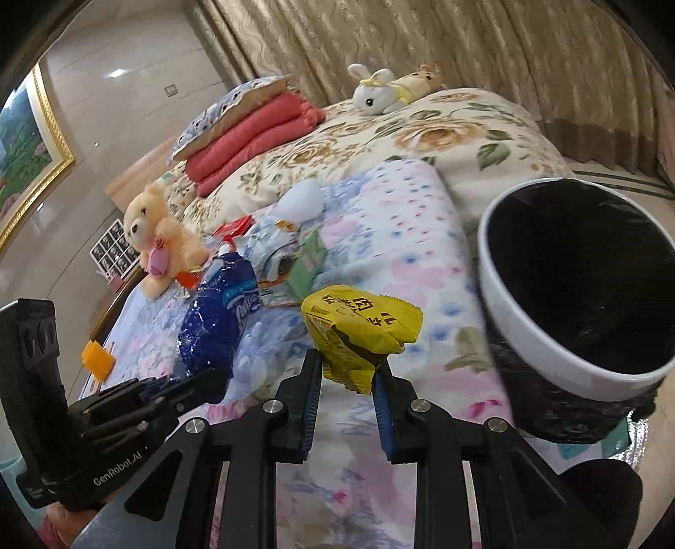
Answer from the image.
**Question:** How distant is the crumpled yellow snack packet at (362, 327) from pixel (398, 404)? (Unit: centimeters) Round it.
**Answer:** 3 centimeters

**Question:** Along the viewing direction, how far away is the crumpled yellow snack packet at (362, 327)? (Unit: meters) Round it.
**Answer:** 0.09 meters

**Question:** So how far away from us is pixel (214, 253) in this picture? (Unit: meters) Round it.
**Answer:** 0.46 meters

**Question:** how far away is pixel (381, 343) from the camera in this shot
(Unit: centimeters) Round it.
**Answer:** 9 centimeters

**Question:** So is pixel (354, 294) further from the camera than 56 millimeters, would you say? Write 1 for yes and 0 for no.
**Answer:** 1

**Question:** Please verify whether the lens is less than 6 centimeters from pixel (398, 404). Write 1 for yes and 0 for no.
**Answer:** 0

